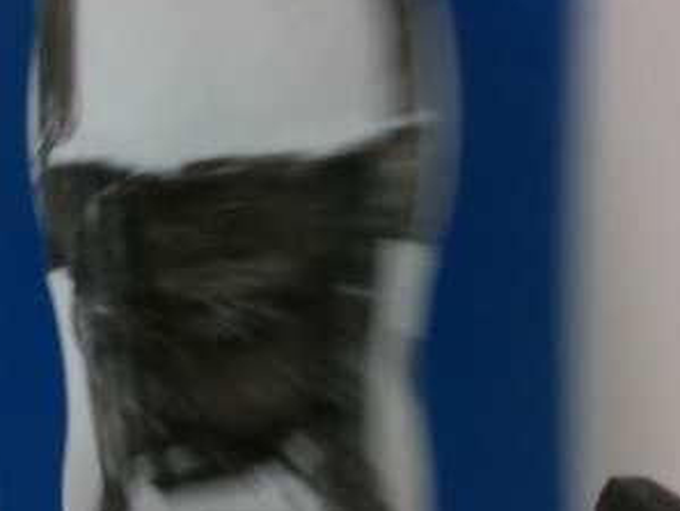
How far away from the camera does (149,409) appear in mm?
125

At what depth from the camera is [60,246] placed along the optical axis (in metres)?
0.125

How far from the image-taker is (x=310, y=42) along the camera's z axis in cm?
12.3

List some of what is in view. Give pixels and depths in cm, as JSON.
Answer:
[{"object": "shoe", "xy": [241, 278], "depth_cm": 12.4}]

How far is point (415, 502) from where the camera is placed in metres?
0.192

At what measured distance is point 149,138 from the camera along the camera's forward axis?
120 mm

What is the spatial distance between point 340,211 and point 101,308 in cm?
3.1

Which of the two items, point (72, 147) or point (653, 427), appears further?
point (653, 427)

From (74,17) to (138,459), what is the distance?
0.054m

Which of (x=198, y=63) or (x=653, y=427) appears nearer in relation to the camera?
(x=198, y=63)

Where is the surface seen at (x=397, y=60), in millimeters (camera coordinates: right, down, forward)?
(7, -23, 127)

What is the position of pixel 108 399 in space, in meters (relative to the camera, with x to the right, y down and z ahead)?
(-0.028, 0.018, 0.125)

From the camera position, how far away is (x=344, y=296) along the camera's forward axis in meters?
0.127

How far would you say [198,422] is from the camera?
0.410 ft

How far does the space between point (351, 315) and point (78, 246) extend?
1.35 inches

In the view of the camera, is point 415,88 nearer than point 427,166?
Yes

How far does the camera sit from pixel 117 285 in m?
0.123
